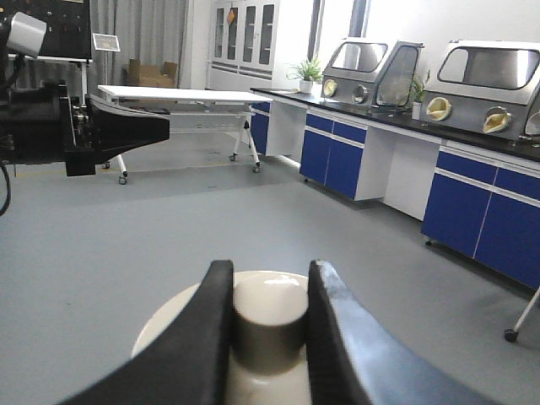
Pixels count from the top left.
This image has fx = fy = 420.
Question: Give the 3D distance separating point <434, 255> and point <513, 303>.
(1) 0.16 meters (2) 0.30 meters (3) 1.05 meters (4) 0.56 meters
Answer: (4)

Question: Given point <382, 141> and point <508, 57>, return the one closer to the camera.
(1) point <508, 57> (2) point <382, 141>
Answer: (1)

Question: What depth does the camera see point <216, 245> at?
(1) 3.86 meters (2) 1.59 meters (3) 1.02 meters (4) 2.48 meters
Answer: (4)

Question: Hey, which is nearer the camera, point <451, 125> or point <441, 298>?
(1) point <441, 298> (2) point <451, 125>
Answer: (1)

Question: Which is nearest the camera out of point <513, 303> and point <434, 255>?
(1) point <513, 303> (2) point <434, 255>
Answer: (1)

Question: distance point <508, 57> and point <382, 141>
(1) 1.00 meters (2) 1.61 meters
Answer: (1)

